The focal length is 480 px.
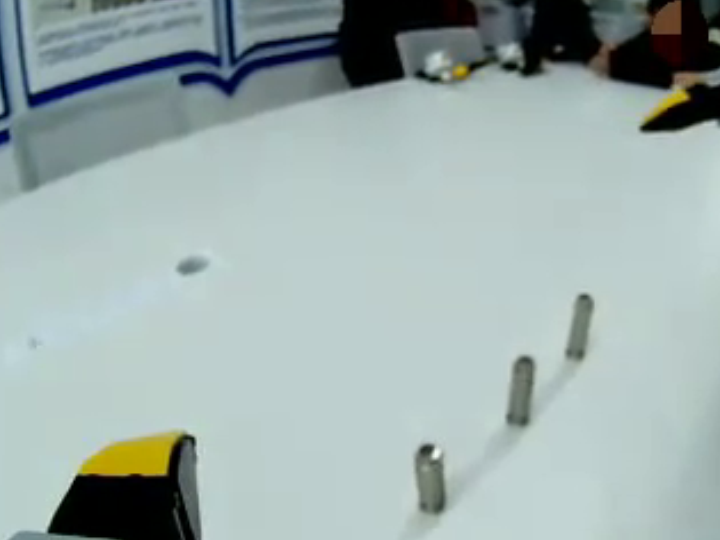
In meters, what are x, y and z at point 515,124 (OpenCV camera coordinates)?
(0.315, -0.297, 0.926)

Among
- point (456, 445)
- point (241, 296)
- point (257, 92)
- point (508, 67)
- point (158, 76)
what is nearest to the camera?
point (456, 445)

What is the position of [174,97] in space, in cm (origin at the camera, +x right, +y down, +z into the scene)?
(-44.7, -38.0, 102.6)

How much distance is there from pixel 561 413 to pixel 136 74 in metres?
2.165

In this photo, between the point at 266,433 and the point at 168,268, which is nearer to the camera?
the point at 266,433

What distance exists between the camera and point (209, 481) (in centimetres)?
29.9

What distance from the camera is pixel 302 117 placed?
1078 millimetres

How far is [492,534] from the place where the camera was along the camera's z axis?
0.247 meters

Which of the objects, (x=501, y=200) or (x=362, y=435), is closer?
(x=362, y=435)

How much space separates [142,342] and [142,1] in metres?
1.942

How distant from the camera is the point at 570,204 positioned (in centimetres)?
59.3

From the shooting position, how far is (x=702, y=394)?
0.969 ft

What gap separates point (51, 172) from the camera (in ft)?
2.915

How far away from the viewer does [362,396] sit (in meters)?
0.356

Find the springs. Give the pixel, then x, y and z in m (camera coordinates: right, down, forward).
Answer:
(520, 390), at (0.100, 0.080, 0.296)

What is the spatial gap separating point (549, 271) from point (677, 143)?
58.7cm

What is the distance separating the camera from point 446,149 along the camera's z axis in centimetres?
80.8

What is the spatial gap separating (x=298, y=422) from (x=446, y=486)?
4.57 inches
